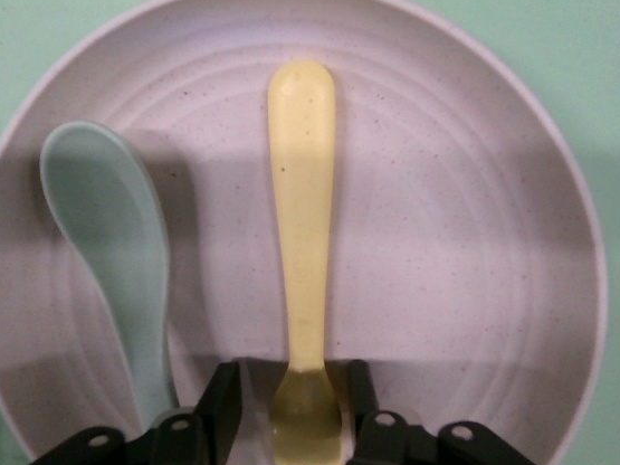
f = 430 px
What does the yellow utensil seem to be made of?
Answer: It seems to be made of plastic.
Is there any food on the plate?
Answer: No, there is no food visible on the plate.
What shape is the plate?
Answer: Round, with a raised rim
depth from camera for the spoon seen at (107, 216)
Answer: 0.143 metres.
